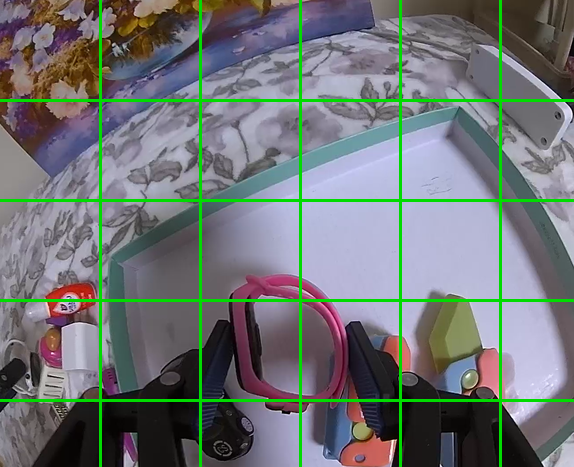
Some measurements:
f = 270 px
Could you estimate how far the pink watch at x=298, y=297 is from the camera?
4.6in from the camera.
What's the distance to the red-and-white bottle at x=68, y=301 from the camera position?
About 7.1in.
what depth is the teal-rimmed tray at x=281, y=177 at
Estimated at 7.0in.
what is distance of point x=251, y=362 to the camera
3.8in, roughly.
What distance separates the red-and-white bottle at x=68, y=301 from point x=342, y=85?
Estimated: 12.8in.
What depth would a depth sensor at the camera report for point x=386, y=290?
It's about 5.8in away.
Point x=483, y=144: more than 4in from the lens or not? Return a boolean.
True
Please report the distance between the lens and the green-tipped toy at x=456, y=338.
I'd estimate 4.5in.
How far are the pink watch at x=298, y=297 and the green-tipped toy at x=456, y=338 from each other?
~3.4in
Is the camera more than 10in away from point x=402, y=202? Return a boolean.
False
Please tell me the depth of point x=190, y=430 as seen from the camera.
Estimated at 2.2in.
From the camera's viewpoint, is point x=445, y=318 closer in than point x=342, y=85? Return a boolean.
True
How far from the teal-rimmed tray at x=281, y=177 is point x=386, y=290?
Roughly 3.8in.
